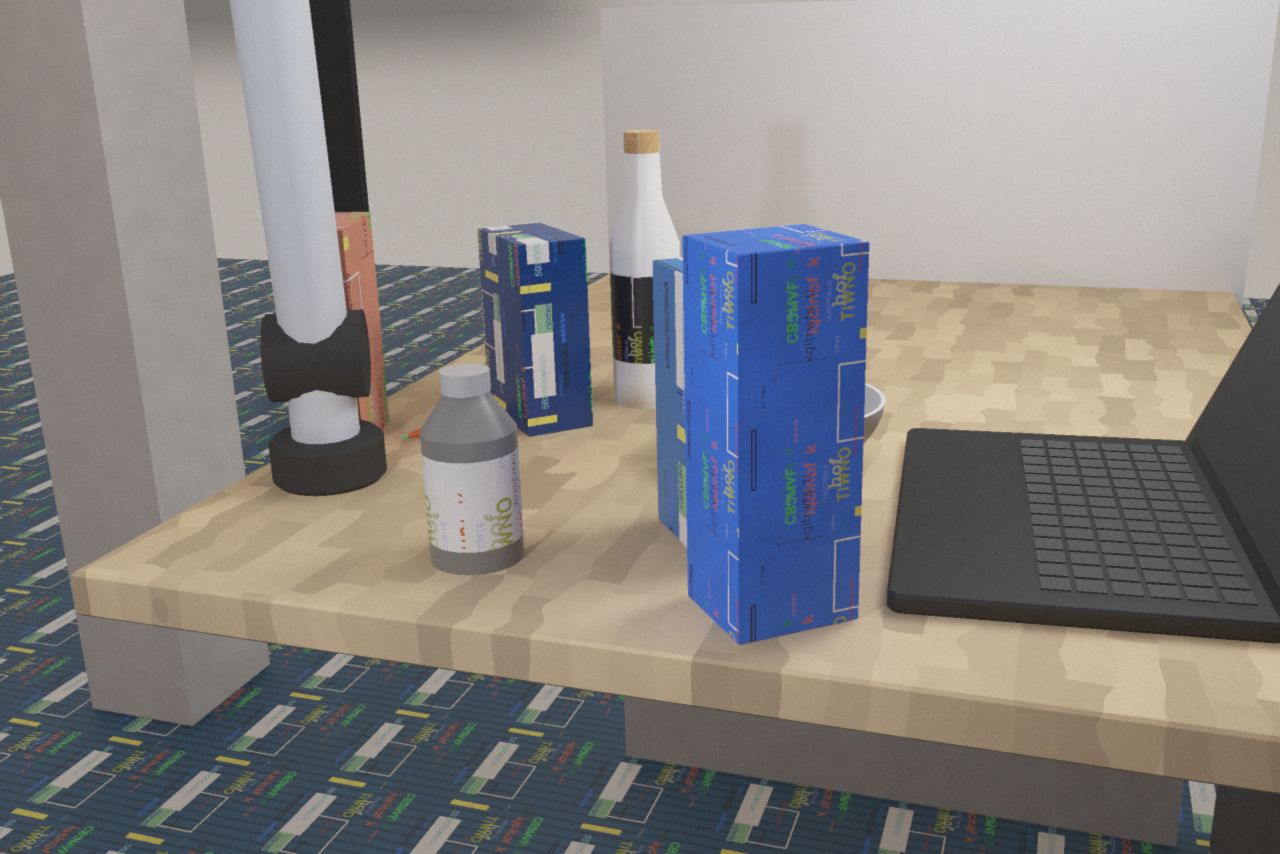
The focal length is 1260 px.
From the lens, the box seen at (x=774, y=426) is about 64.1 cm away.
Comparing the spot at pixel (x=187, y=844) with the bottle seen at (x=471, y=477), the nearer to the camera is the bottle seen at (x=471, y=477).
The spot at pixel (x=893, y=250) appears at a camera distance of 157.1 cm.
In camera coordinates, the spot at pixel (x=855, y=481) has a depth of 67.0 cm.
From the camera's viewpoint, the farther of the spot at pixel (x=458, y=432) and the spot at pixel (x=443, y=298) is the spot at pixel (x=443, y=298).
The distance between the lens and the spot at pixel (x=533, y=288) is 98.5 cm.
In camera coordinates, the spot at pixel (x=648, y=438) has a depth of 100.8 cm.
